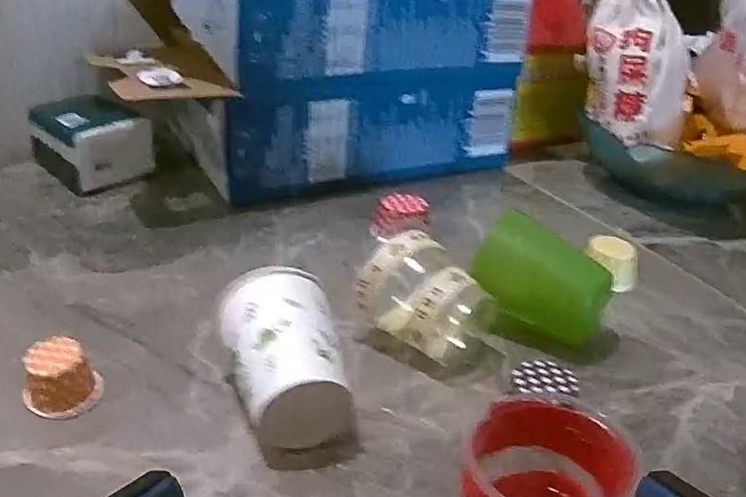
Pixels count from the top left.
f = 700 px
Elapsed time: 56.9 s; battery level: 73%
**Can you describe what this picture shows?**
Several cups and small patterned containers are scattered on a grey marbled surface, with a big blue box and some bags in the background.

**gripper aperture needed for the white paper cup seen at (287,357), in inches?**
2.5

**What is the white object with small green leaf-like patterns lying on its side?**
It is a paper cup.

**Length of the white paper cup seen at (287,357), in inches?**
4.4

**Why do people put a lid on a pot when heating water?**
A lid keeps the heat in, so the water boils faster.

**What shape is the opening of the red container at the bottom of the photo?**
Round

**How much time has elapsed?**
The elapsed time is 56.9 s.

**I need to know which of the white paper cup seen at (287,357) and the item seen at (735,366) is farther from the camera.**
item seen at (735,366)

